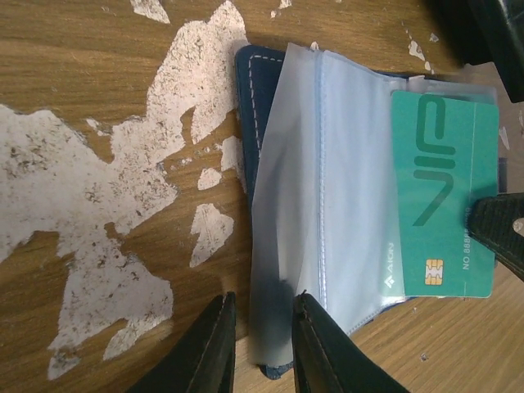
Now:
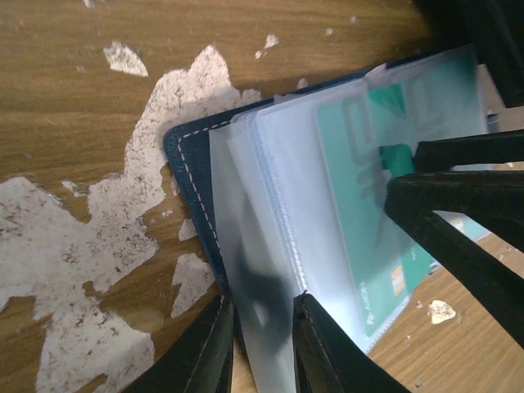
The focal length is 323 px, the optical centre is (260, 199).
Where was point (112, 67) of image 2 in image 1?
[136, 11]
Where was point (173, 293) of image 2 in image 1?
[192, 242]
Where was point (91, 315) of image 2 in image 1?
[112, 257]
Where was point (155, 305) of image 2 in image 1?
[175, 253]
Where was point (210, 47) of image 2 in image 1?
[228, 2]
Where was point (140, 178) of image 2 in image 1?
[161, 124]
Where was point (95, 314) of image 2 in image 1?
[116, 257]
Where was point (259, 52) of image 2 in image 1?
[274, 12]
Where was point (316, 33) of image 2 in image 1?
[327, 0]
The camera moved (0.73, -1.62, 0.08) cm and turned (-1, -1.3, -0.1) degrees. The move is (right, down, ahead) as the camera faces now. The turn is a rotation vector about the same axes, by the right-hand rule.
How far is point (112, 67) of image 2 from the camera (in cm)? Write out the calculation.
Match in image 1: (136, 11)
Lens distortion: small
With the camera's turn undone = (136, 11) rotated by (1, 1.3, 0.1) degrees = (143, 5)
Disparity in y = 5 - 67 = -62 px
Pixels from centre = 5 - 199 = -194 px
Depth = (focal length · move down - pixels from centre · move ahead) / disparity = (323 · (-1.62) - (-194) · 0.08) / (-62) = (-523.26 - (-15.52)) / (-62) = -507.74 / (-62) = 8.2 cm
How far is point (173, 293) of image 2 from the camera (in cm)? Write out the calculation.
Match in image 1: (192, 242)
Lens distortion: small
With the camera's turn undone = (192, 242) rotated by (1, 1.3, 0.1) degrees = (200, 236)
Disparity in y = 236 - 293 = -57 px
Pixels from centre = 236 - 199 = 37 px
Depth = (focal length · move down - pixels from centre · move ahead) / disparity = (323 · (-1.62) - 37 · 0.08) / (-57) = (-523.26 - 2.96) / (-57) = -526.22 / (-57) = 9.2 cm
